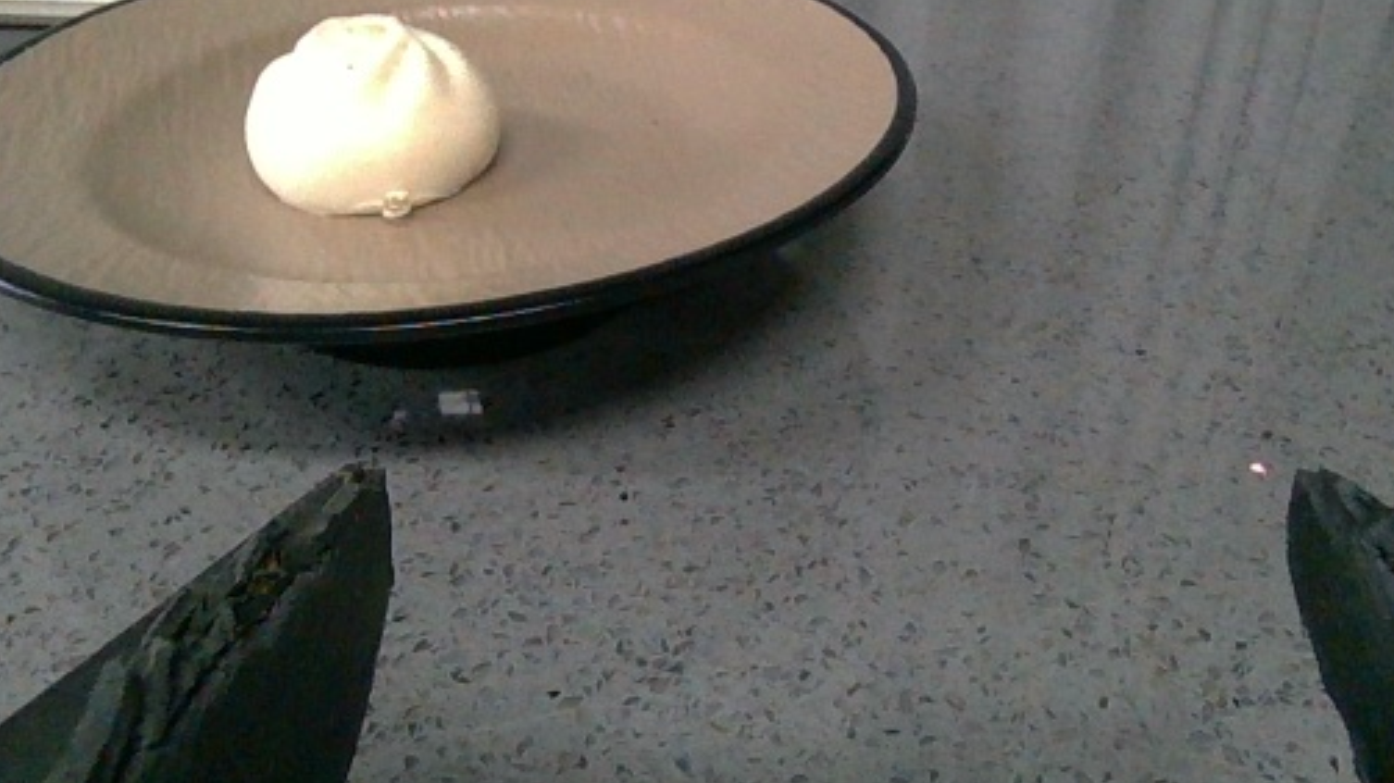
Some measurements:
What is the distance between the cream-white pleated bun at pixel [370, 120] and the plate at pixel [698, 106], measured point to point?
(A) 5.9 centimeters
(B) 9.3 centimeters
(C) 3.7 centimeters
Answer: B
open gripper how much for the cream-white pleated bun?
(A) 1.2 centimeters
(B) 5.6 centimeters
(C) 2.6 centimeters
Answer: B
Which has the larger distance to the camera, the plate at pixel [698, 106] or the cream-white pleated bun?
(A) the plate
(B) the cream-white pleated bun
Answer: A
